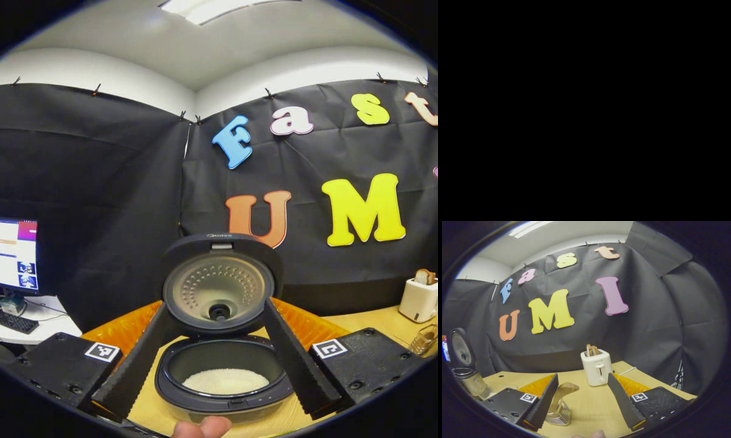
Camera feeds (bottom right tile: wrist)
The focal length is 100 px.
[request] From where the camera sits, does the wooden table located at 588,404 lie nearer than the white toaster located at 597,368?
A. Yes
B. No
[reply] A.
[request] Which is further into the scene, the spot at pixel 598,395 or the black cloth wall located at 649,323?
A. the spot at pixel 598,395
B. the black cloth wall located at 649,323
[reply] B.
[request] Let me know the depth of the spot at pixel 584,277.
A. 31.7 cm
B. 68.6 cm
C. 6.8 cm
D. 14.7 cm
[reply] B.
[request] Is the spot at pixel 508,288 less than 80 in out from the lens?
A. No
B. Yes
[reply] B.
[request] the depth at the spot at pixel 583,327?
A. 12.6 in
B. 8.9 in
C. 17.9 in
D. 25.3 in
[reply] D.
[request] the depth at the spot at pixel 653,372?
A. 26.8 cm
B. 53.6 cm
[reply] B.
